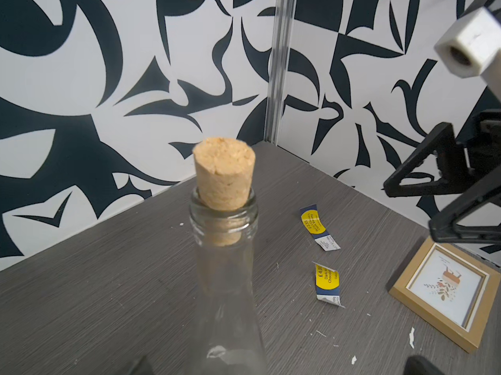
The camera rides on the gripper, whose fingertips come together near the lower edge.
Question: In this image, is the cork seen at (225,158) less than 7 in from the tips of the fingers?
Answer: Yes

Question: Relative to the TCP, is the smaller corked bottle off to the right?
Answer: No

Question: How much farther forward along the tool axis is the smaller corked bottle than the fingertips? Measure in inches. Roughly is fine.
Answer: 2 in

